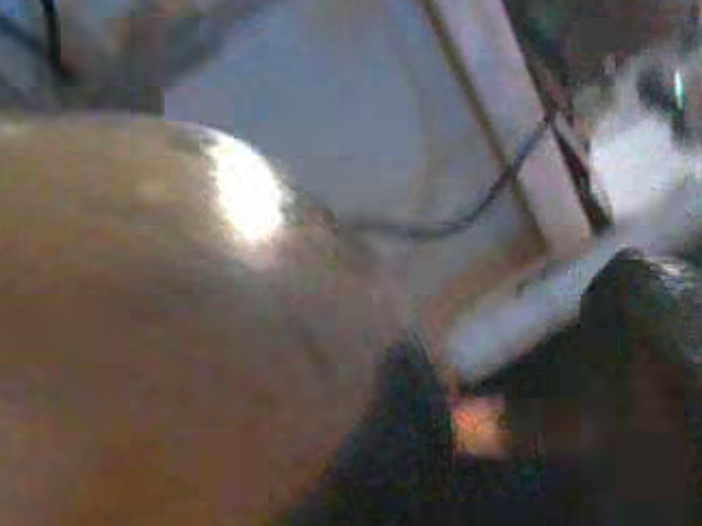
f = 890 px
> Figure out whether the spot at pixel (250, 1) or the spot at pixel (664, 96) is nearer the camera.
The spot at pixel (664, 96) is the nearer one.
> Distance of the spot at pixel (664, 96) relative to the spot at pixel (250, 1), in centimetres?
The distance is about 21.3 cm.
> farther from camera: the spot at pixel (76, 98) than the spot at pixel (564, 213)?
No
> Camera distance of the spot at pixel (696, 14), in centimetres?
It's about 33.4 cm away.
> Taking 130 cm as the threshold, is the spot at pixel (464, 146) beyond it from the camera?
No
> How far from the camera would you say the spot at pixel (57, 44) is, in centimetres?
Roughly 44.9 cm from the viewpoint.
